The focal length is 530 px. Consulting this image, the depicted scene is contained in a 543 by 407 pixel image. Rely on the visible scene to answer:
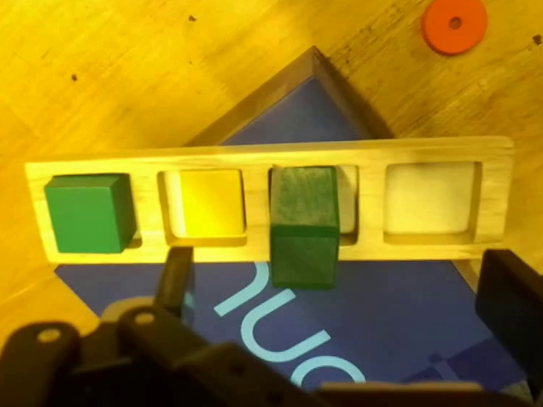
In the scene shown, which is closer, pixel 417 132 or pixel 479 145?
pixel 479 145

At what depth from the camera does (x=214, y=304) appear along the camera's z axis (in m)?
0.277

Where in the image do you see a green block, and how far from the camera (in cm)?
(90, 216), 22.2 cm

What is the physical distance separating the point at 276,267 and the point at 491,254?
0.257 ft

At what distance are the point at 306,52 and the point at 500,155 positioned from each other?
15.8 cm

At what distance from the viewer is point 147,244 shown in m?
0.239

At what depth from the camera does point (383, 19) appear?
33.2 cm

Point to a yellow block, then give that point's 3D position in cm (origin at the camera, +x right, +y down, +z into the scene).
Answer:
(214,202), at (-2.5, -0.1, 23.0)

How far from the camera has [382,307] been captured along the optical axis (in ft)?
0.893

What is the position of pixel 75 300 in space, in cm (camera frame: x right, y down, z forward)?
(-16.1, 8.0, 43.1)

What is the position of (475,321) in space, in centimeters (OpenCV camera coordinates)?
(10.1, 5.9, 27.2)

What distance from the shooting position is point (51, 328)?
0.106 metres

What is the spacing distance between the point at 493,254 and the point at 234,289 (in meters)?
0.145

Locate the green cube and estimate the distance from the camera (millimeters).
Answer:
(305, 226), 201 millimeters

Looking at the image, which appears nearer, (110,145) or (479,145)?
(479,145)

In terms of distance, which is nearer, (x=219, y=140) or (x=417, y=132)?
(x=219, y=140)

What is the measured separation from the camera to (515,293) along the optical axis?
0.473 feet

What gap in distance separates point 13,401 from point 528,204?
363mm

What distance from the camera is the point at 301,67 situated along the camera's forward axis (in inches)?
10.89

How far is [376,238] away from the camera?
0.231 metres
